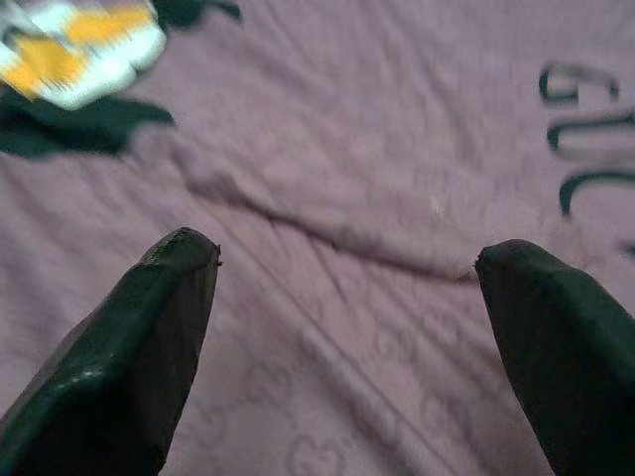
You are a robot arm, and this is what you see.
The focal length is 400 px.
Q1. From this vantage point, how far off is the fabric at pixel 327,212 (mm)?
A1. 179 mm

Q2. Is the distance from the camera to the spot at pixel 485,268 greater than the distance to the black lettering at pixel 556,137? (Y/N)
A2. N

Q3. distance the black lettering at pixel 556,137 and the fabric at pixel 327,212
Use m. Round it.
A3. 0.12 m

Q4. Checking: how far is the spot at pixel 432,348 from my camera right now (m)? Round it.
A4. 0.14 m

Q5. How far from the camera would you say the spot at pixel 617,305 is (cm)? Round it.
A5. 7 cm

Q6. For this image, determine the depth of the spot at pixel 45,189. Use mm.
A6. 193 mm

